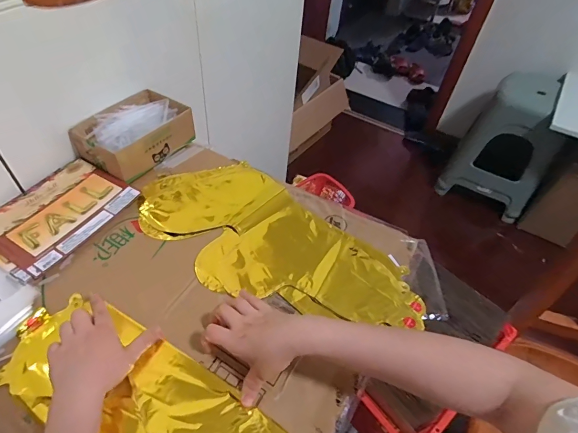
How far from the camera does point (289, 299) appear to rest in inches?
19.34

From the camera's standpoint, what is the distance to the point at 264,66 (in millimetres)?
1301

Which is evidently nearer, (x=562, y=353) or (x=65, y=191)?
(x=65, y=191)

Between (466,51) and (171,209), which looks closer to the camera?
(171,209)

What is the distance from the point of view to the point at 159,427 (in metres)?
0.368

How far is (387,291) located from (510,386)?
0.197 meters

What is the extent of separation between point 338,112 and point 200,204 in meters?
1.544

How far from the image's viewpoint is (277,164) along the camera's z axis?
5.017ft

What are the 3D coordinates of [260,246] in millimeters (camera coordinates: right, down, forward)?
(-45, 46, 543)

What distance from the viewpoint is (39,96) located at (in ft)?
1.829

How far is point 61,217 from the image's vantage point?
0.541 m

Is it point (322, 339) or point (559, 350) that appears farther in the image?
point (559, 350)

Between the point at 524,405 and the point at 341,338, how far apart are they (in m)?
0.159

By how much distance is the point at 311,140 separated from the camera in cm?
195.0

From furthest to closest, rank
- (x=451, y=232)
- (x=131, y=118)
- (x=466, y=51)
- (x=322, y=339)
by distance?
(x=451, y=232), (x=466, y=51), (x=131, y=118), (x=322, y=339)

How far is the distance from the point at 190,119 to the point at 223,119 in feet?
2.647

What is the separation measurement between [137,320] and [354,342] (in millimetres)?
274

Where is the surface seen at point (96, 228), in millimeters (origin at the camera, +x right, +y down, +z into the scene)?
(-303, 18, 537)

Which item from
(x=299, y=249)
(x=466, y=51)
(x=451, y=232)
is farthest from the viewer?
(x=451, y=232)

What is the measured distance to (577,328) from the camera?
837 millimetres

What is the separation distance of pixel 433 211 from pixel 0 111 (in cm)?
192.0

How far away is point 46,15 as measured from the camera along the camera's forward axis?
50.0 centimetres

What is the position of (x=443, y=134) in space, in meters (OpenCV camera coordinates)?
(0.766, -0.409, 1.848)
